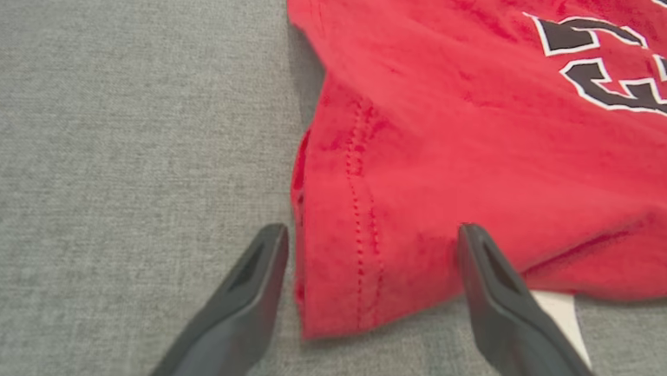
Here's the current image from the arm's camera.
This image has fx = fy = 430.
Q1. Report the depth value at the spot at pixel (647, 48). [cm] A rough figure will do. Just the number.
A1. 23

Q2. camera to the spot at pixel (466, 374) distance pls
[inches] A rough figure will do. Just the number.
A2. 4

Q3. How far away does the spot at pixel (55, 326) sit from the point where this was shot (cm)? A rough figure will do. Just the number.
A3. 11

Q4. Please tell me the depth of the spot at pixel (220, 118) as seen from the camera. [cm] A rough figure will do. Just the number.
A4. 16

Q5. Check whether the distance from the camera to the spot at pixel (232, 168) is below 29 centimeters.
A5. Yes

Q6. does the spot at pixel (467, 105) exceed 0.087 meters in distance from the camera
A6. Yes

